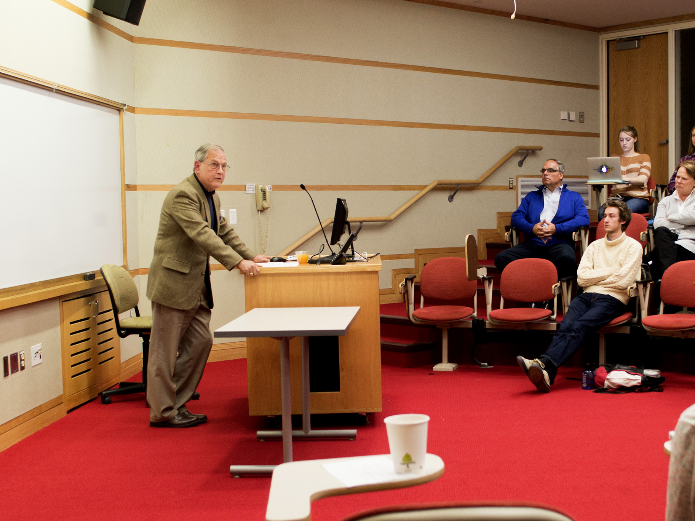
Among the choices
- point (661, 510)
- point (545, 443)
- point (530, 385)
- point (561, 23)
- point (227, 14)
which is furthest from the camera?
point (561, 23)

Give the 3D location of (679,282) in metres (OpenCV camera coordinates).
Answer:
(2.35, 0.15, 4.45)

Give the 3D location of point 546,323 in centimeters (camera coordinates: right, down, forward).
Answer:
(151, 47, 476)

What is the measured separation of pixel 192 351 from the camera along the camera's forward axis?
3.83m

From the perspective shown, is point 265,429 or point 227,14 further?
point 227,14

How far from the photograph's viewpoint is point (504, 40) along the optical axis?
7158 mm

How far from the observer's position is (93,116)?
4545 mm

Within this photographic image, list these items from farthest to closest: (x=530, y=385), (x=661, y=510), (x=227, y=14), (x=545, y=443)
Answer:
1. (x=227, y=14)
2. (x=530, y=385)
3. (x=545, y=443)
4. (x=661, y=510)

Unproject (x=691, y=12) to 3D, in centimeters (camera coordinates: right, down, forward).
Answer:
(404, -291, 739)

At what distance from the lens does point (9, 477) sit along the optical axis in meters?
3.01

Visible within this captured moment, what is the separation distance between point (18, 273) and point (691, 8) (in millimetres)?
7537

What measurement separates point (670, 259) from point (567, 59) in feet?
11.7

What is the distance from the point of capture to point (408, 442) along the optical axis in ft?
4.42

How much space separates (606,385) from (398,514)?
3.65m

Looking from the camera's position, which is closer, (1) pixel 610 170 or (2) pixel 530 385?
(2) pixel 530 385

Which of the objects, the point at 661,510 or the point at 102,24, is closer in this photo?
the point at 661,510

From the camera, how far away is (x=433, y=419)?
370 cm

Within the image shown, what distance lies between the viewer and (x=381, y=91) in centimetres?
641

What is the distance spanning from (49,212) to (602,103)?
659 cm

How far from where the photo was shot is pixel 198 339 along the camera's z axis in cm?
383

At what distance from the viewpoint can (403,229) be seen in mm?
6563

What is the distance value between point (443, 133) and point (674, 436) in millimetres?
5892

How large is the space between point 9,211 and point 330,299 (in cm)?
188
